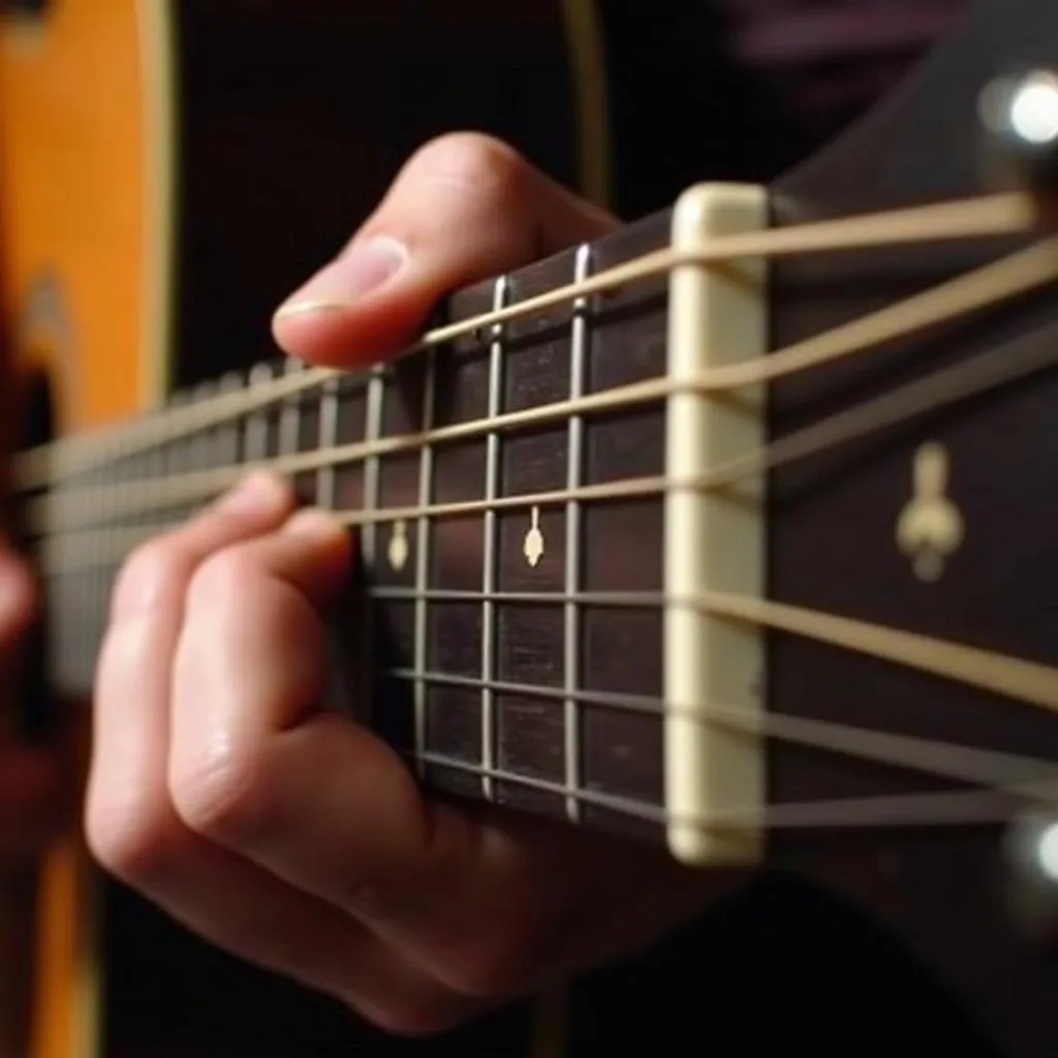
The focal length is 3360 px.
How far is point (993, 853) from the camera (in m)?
0.250
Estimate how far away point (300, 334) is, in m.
0.340
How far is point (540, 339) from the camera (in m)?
0.296
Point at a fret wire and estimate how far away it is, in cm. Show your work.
Location: (576, 543)
Endpoints: (571, 819), (584, 244)
Apparent size = sqrt((584 - 571)**2 + (819 - 244)**2) = 575 px
Real size ~ 4.9 cm
Depth = focal length * real size / apparent size = 3360 * 4.9 / 575 = 28.6 cm
